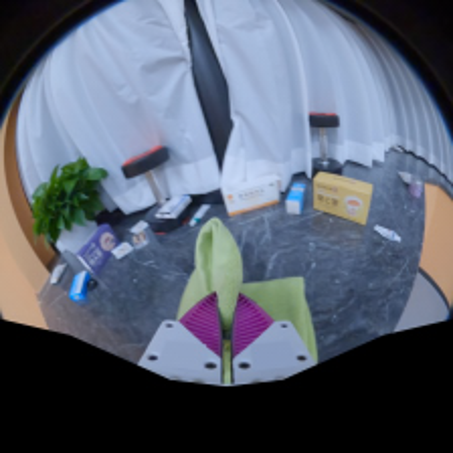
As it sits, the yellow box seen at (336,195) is 3.8 in tall.
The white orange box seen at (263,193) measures 3.5 in across.
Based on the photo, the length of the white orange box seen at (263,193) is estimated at 6.8 in.
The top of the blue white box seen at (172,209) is 3.0 in above the work surface.
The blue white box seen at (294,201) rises 1.7 in from the work surface.
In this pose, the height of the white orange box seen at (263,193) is 3.0 in.
